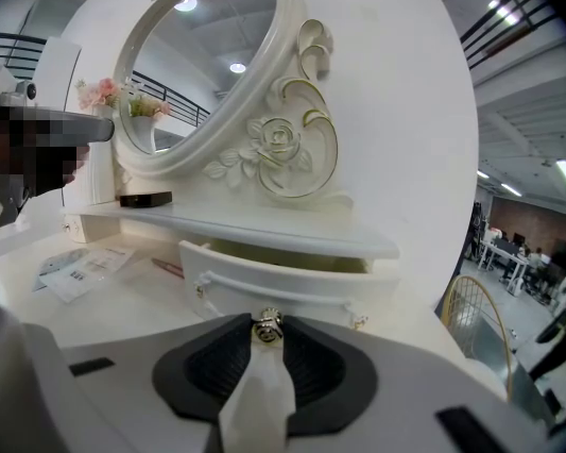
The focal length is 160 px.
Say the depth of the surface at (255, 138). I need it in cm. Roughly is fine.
23cm

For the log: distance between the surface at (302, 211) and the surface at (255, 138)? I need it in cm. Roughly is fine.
13cm

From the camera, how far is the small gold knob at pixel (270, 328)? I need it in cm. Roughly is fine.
9cm

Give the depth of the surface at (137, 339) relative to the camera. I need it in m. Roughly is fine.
0.05m

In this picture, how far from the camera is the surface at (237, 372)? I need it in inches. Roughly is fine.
3in

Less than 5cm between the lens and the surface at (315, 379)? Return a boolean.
False

